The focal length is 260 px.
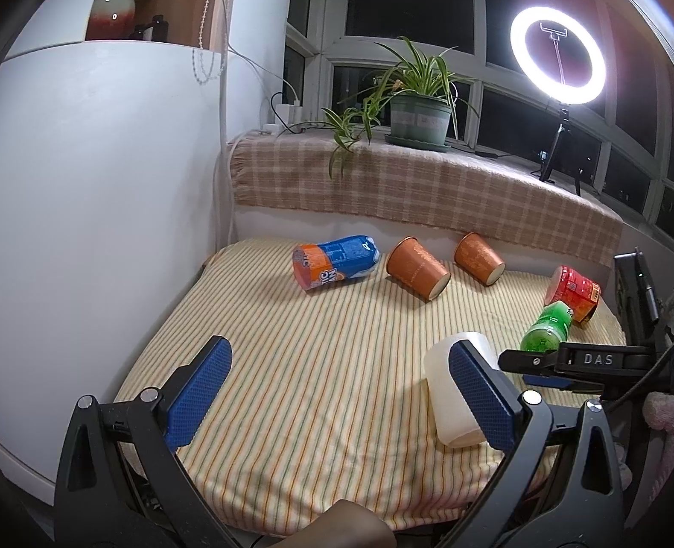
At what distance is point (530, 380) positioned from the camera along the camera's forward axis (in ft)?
0.651

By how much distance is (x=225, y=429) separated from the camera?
200 millimetres

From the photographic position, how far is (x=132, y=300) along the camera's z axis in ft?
0.965

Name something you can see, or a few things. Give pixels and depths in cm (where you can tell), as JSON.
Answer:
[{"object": "red can", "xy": [574, 293]}, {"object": "plaid-covered sill", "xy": [422, 192], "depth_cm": 43.6}, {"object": "cup", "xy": [446, 389], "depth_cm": 20.1}, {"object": "white cabinet", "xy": [102, 209]}]

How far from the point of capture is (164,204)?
13.20 inches

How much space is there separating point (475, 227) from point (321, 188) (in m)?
0.300

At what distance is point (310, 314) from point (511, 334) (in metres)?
0.296

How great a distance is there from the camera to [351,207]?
18.79 inches

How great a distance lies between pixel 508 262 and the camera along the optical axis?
1.539ft

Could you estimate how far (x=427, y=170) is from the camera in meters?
0.412

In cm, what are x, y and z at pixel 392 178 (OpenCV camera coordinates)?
(9.6, -16.6, 43.3)

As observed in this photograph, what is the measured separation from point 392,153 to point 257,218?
0.299 meters

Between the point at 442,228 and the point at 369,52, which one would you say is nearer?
the point at 442,228

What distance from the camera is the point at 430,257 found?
0.370m

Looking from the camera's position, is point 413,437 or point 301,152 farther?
point 301,152

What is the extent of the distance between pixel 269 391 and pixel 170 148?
0.371 m

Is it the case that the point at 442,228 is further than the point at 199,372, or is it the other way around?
the point at 442,228

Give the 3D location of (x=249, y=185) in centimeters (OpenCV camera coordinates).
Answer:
(-17.5, -17.6, 48.3)
